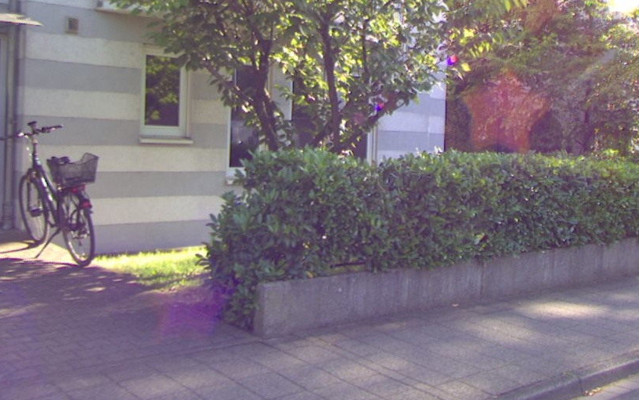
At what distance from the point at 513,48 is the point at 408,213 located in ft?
38.0

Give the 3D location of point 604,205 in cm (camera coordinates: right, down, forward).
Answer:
(297, 5, 826)

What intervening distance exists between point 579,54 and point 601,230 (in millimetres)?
8741

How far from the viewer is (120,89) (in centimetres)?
909

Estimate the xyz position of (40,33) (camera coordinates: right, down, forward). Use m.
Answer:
(-3.09, -1.76, 8.38)

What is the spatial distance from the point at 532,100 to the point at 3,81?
11.3 meters

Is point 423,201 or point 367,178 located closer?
point 367,178

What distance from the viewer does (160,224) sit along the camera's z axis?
9612mm

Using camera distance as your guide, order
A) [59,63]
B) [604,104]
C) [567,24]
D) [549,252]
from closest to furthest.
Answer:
[549,252], [59,63], [604,104], [567,24]

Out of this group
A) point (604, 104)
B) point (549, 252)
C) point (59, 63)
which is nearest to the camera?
point (549, 252)

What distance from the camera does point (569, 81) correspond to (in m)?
15.8

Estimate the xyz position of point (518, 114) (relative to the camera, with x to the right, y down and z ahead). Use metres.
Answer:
(4.17, -1.74, 16.46)

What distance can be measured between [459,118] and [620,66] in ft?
14.0

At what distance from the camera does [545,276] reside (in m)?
7.71

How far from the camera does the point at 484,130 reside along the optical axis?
18.7 m

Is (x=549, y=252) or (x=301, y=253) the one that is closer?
(x=301, y=253)

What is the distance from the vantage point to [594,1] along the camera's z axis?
53.5 feet

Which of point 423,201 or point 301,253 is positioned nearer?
point 301,253

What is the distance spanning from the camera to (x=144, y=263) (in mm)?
7421

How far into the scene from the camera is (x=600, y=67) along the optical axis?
1603 centimetres

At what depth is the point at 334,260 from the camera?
622 centimetres

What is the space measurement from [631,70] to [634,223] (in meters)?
8.23

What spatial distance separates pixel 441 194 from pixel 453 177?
210 mm
